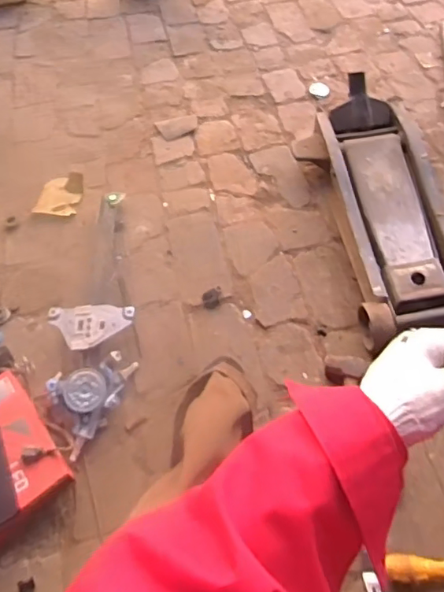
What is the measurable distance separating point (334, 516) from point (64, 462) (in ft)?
2.088

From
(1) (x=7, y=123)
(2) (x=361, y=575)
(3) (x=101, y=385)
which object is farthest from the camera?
(1) (x=7, y=123)

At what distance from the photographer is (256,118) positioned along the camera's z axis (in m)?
1.318

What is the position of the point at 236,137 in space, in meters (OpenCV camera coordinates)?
(0.039, -0.422, 1.292)

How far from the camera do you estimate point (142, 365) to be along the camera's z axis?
3.332 feet

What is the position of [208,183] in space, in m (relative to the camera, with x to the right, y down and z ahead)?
(-0.031, -0.279, 1.215)

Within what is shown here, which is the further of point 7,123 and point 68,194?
point 7,123

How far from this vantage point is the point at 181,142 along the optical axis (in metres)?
1.283

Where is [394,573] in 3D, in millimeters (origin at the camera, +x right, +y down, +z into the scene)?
(252, 382, 826)

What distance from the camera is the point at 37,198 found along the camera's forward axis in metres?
1.219

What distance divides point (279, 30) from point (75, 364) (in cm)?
113.8

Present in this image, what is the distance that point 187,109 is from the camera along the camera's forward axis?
4.389ft

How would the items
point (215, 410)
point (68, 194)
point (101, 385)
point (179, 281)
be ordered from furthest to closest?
1. point (68, 194)
2. point (179, 281)
3. point (101, 385)
4. point (215, 410)

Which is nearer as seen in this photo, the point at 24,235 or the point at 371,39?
the point at 24,235

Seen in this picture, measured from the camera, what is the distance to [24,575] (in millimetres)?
881

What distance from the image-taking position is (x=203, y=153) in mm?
1260

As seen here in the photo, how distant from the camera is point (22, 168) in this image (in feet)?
4.201

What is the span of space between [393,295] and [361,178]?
0.256 m

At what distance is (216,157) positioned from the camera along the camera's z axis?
1.255m

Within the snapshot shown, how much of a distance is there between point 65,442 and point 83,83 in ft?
3.141

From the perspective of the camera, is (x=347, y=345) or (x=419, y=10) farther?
(x=419, y=10)

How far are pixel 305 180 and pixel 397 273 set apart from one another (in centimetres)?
33.2

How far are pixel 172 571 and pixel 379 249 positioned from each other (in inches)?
31.32
